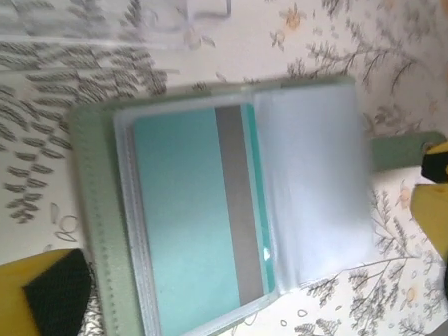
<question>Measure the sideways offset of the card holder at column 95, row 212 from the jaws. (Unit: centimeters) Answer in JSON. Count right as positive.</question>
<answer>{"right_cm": -6}</answer>
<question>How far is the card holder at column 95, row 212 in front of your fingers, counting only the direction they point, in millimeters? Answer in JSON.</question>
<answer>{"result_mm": 42}</answer>
